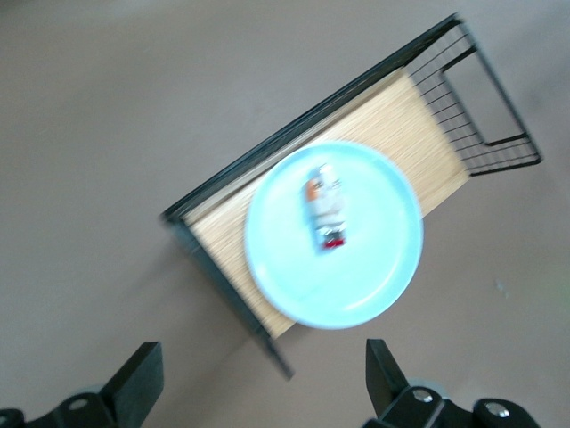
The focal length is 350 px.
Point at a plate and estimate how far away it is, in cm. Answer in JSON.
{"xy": [339, 287], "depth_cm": 35.6}
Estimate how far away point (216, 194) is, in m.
0.34
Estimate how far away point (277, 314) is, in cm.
34.4
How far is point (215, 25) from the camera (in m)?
0.50
